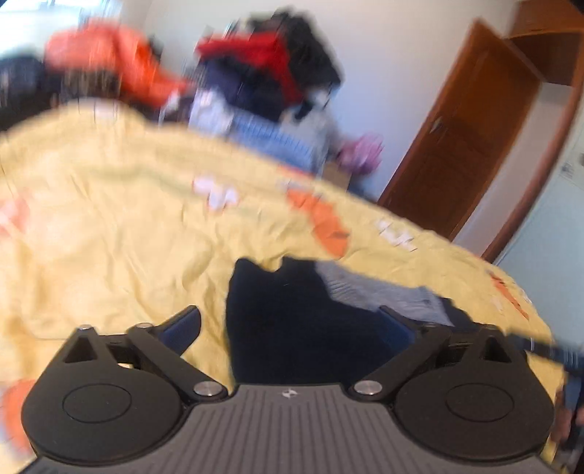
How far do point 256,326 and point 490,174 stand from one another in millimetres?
2666

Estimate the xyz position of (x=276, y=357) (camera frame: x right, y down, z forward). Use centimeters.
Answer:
(-0.8, 7.6, 17.0)

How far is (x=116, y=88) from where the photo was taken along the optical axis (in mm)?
430

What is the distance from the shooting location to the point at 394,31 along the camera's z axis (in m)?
1.510

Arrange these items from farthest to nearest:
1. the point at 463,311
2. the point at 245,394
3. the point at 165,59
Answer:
the point at 165,59 > the point at 463,311 > the point at 245,394

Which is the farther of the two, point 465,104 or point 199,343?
point 465,104

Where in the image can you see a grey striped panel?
[382, 293]

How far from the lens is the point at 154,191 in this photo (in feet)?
0.880

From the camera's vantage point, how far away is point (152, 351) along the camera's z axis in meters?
0.074

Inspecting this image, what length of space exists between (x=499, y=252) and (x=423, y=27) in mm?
1767

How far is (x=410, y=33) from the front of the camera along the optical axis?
1.491 meters

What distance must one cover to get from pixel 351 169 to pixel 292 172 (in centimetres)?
144.7

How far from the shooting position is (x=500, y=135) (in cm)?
174.3

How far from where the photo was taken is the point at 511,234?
1.083 m

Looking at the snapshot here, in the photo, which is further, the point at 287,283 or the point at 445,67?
the point at 445,67

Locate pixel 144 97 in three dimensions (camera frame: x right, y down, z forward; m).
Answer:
(-0.351, -0.355, 0.529)

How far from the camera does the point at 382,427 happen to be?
0.147ft

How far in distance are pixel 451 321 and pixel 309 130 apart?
1463 mm
